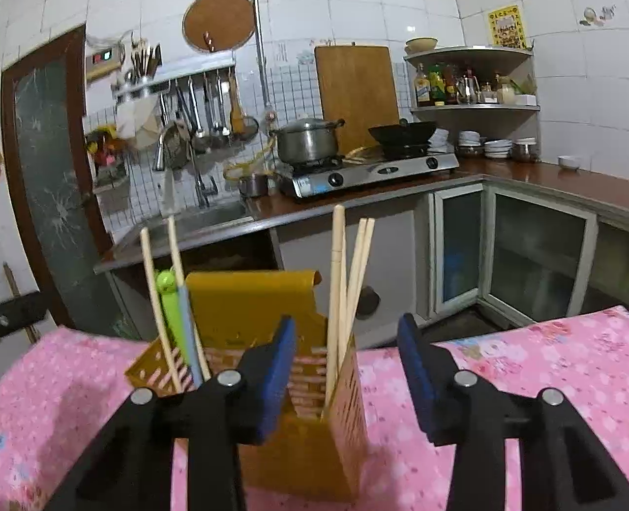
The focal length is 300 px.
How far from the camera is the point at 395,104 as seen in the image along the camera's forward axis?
4.786 feet

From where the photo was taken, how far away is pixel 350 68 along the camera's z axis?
1.331m

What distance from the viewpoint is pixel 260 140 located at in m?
1.354

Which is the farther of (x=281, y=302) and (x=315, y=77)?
(x=315, y=77)

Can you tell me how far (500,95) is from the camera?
119.2 centimetres

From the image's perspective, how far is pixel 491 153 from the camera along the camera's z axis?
1448mm

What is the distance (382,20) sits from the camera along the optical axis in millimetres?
1290

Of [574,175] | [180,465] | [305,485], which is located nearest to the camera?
[305,485]

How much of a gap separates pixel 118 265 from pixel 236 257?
0.410 metres

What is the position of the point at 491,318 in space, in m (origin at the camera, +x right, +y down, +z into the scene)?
(0.851, 0.319, 1.276)

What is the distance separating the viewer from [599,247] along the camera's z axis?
66.7cm

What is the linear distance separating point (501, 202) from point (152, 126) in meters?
1.514

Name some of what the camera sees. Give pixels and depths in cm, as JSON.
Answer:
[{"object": "yellow utensil holder", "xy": [294, 450], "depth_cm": 14.8}]

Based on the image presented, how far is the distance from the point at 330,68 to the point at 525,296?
1428 mm

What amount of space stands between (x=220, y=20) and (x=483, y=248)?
1652mm

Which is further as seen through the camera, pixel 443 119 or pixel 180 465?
pixel 443 119

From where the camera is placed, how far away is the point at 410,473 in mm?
189

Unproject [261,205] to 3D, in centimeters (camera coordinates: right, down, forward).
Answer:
(-19.8, -18.5, 111.2)
